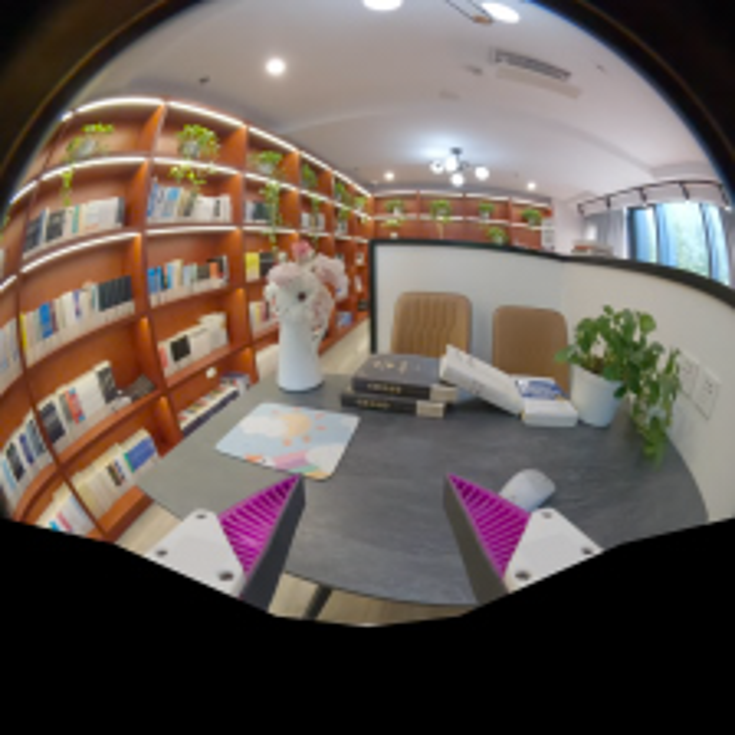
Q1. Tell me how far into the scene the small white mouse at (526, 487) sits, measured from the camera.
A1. About 34.3 centimetres

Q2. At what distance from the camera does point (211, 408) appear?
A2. About 173.9 centimetres

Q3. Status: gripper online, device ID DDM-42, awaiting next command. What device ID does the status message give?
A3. DDM-42

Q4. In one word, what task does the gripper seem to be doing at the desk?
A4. Tidying

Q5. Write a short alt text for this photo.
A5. A fisheye view of a gripper over a dark desk in a room lined with bookshelves.

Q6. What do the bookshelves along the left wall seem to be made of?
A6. Reddish-brown wood

